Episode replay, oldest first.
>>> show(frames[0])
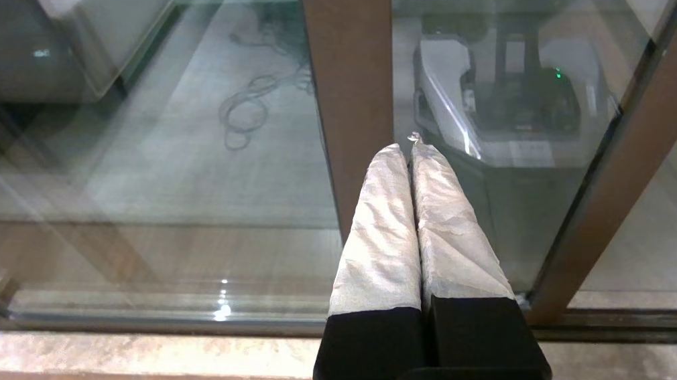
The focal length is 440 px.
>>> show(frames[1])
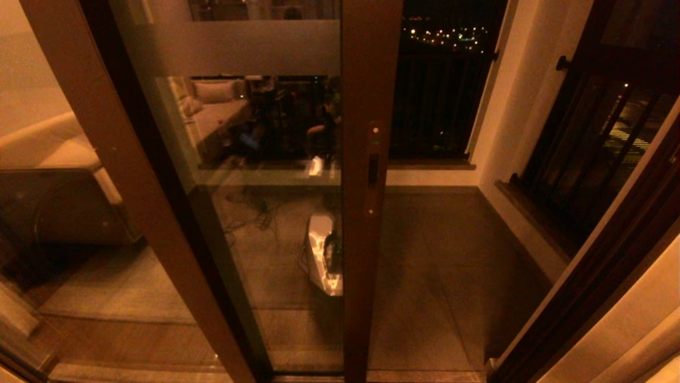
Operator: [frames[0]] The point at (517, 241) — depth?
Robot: 45.4 centimetres
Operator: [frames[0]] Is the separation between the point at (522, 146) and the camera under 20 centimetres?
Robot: No
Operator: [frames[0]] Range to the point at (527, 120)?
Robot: 31.2 centimetres
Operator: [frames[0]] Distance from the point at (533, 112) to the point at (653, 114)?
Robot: 7.8 centimetres
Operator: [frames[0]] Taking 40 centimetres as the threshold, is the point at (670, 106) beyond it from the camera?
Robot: No
